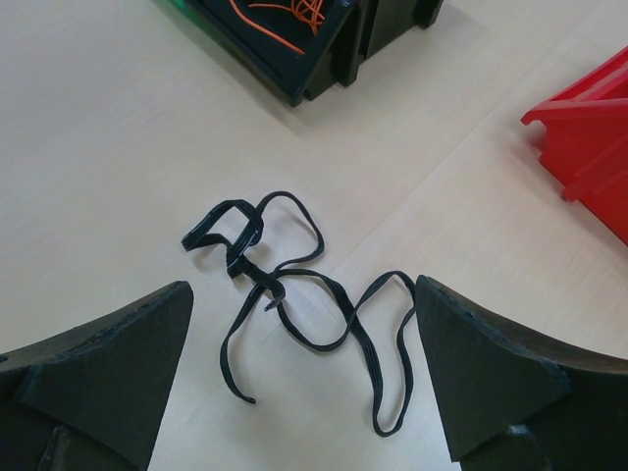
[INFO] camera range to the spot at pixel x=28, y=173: 252 mm.
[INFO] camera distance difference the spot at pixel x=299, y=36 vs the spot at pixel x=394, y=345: 75 mm.
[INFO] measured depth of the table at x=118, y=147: 261 mm.
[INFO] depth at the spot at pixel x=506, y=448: 79 mm.
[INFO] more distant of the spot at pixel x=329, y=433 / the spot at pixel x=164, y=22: The spot at pixel x=164, y=22.
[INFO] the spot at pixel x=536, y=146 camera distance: 270 mm.
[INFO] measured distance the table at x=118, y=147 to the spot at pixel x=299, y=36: 156 mm.
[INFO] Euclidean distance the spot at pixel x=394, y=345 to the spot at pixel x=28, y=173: 257 mm.
